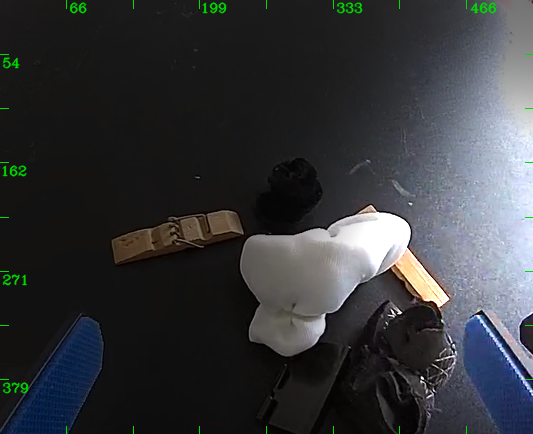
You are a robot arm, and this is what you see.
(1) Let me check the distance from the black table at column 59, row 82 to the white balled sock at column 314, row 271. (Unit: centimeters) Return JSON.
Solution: {"estimate_cm": 19.3}
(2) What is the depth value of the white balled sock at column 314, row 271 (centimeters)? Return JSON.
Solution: {"estimate_cm": 15.3}
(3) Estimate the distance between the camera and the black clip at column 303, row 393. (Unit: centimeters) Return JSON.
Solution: {"estimate_cm": 16.3}
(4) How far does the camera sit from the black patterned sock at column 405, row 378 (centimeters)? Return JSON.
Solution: {"estimate_cm": 15.1}
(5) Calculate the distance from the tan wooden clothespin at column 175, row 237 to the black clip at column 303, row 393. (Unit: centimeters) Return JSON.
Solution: {"estimate_cm": 8.4}
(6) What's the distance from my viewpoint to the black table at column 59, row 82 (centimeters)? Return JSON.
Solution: {"estimate_cm": 24.0}
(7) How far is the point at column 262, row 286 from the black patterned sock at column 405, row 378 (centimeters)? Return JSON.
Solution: {"estimate_cm": 6.3}
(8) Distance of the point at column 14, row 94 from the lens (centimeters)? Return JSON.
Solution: {"estimate_cm": 23.2}
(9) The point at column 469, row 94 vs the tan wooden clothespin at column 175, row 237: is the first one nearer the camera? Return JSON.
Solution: {"estimate": false}
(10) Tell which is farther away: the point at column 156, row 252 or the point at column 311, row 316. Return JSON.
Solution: {"estimate": "point at column 156, row 252"}
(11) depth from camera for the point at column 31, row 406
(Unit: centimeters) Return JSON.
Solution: {"estimate_cm": 7.5}
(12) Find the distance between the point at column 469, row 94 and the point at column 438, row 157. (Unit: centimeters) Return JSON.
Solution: {"estimate_cm": 7.3}
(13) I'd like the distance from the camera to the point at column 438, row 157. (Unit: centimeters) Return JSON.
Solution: {"estimate_cm": 24.7}
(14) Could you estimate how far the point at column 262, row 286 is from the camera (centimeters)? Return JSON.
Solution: {"estimate_cm": 16.3}
